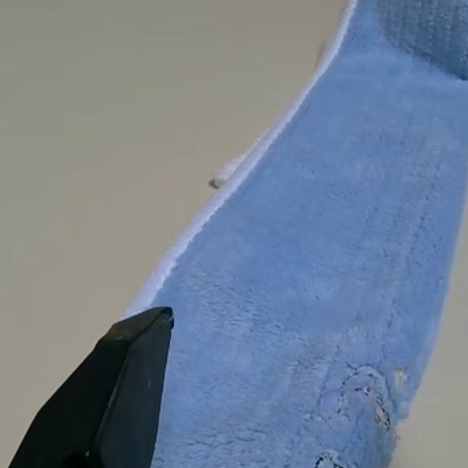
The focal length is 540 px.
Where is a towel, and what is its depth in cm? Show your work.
Pixel: (304, 283)
Opposite edges: (183, 235), (442, 298)
Size in pixels = sqrt((442 - 183)**2 + (298 - 235)**2) = 267 px
True size ~ 11.3 cm
Distance = focal length * true size / size in pixels = 540 * 11.3 / 267 = 22.9 cm
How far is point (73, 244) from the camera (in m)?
0.235
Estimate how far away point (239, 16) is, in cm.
42.8
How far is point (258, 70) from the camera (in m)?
0.360
